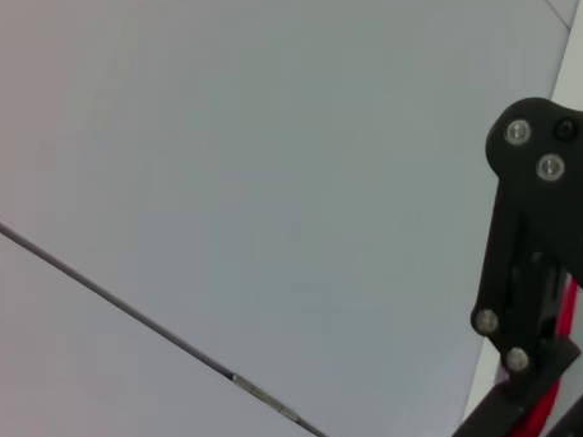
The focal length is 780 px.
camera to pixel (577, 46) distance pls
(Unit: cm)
57.8 centimetres

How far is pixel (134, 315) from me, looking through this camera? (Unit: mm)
351 millimetres

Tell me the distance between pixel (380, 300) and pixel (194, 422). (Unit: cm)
13.2 centimetres

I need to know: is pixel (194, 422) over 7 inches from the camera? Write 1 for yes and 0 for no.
1

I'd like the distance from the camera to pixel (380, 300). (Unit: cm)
44.2 centimetres

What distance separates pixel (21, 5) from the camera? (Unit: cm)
33.1 centimetres

